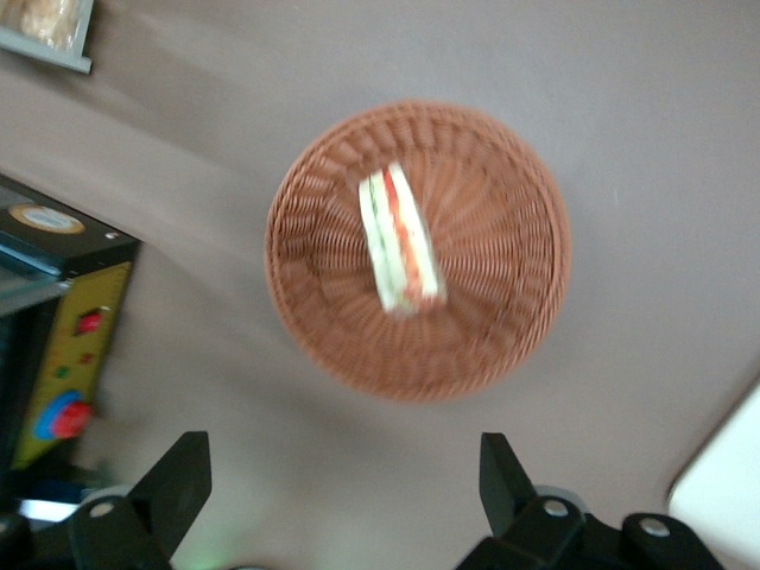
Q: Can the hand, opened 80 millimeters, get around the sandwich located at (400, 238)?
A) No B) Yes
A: B
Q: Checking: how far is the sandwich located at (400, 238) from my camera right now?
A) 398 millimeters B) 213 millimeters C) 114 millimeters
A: A
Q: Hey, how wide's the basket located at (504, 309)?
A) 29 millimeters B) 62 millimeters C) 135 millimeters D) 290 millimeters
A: D
